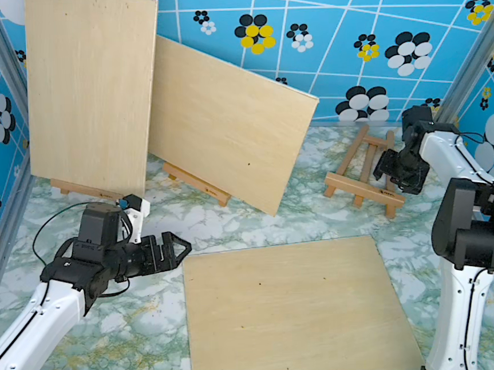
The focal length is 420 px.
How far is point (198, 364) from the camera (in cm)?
81.8
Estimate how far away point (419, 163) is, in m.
0.894
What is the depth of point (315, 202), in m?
1.062
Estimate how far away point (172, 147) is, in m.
1.039
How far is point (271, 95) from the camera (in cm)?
86.8
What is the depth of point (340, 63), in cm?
111.9
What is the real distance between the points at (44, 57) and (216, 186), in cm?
48.4
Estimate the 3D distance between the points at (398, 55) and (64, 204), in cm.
93.7
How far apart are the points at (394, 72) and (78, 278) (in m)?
0.959
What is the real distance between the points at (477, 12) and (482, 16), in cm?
1.6
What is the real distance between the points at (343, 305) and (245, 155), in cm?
38.1
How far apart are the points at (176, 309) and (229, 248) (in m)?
0.184
